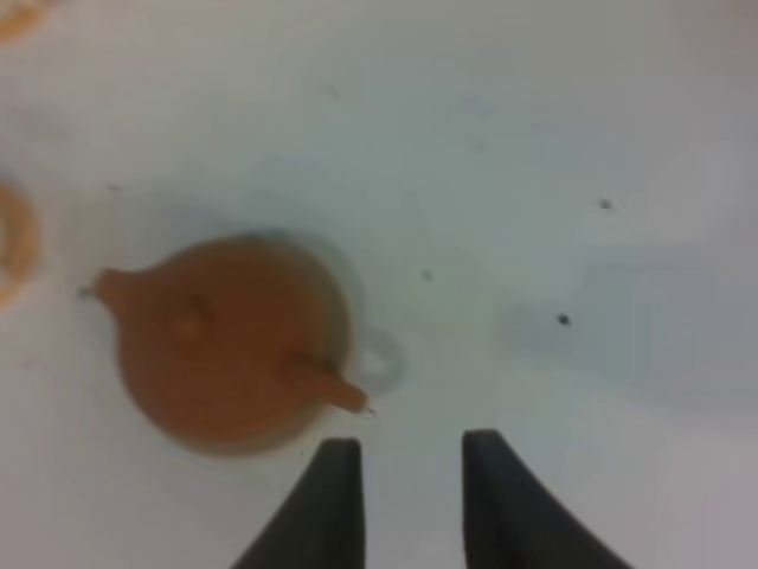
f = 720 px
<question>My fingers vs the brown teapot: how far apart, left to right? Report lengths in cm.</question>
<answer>Left: 6.0 centimeters</answer>
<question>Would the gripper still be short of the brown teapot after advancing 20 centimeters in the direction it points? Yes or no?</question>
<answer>No</answer>
